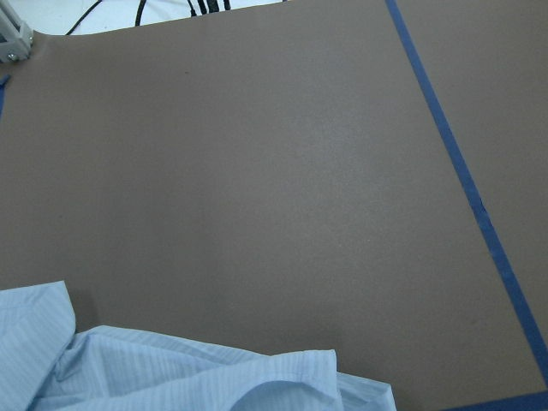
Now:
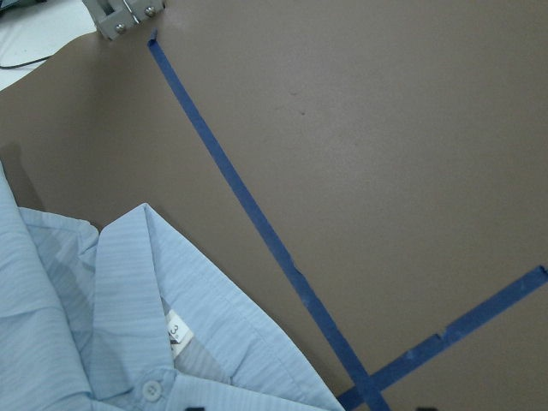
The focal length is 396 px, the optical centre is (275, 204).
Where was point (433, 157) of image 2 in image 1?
[125, 313]
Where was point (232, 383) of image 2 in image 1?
out of view
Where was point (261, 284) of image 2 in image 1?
out of view
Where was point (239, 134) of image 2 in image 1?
[3, 209]
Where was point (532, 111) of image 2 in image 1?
[229, 310]
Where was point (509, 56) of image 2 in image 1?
[252, 245]
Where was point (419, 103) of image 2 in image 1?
[152, 253]
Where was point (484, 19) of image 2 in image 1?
[259, 197]
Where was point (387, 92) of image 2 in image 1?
[137, 229]
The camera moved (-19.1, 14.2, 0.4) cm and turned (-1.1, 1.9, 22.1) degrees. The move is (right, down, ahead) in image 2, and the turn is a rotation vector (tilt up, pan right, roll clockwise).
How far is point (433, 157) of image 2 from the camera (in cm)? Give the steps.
Match in image 1: (125, 313)
Lens distortion: small
Without the rotation = (125, 313) rotated by (1.1, -1.9, -22.1) degrees = (162, 357)
Disparity in x = 162 - 433 = -271 px
Pixels from centre = 162 - 275 = -113 px
Depth = (focal length * move right - pixels from centre * move ahead) / disparity = (396 * (-19.1) - (-113) * 0.4) / (-271) = (-7563.6 - (-45.2)) / (-271) = -7518.4 / (-271) = 27.7 cm
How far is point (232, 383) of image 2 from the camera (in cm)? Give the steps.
Match in image 1: out of view, so can't triangulate
Depth: about 24.2 cm
